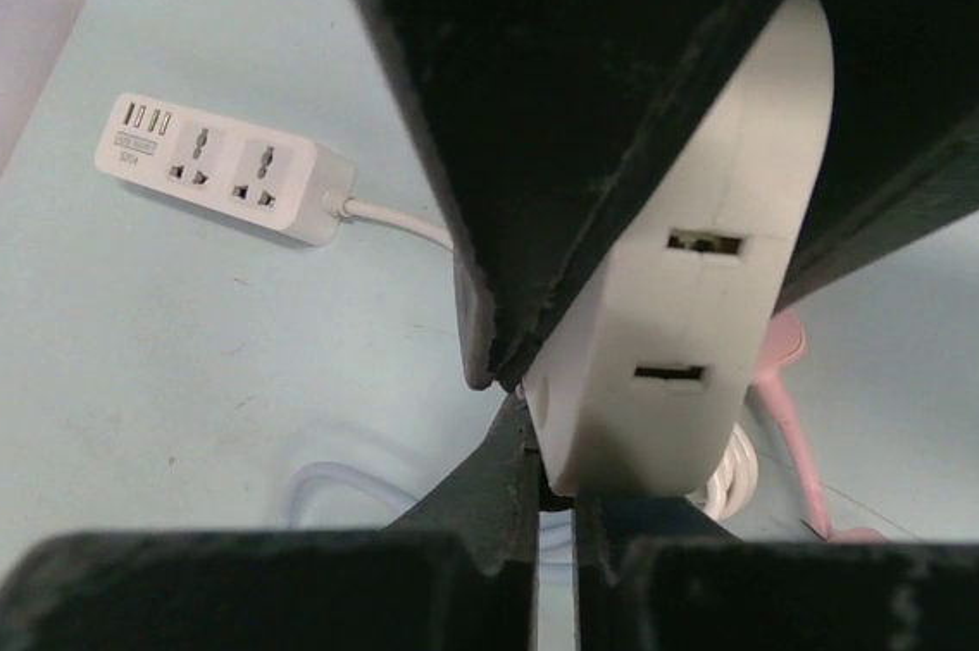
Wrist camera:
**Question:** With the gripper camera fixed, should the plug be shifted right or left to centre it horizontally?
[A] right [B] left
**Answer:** B

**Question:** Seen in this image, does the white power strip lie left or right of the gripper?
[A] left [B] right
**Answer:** A

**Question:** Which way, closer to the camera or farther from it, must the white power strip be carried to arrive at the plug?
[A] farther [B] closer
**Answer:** B

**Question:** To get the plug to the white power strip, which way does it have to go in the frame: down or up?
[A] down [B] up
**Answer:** B

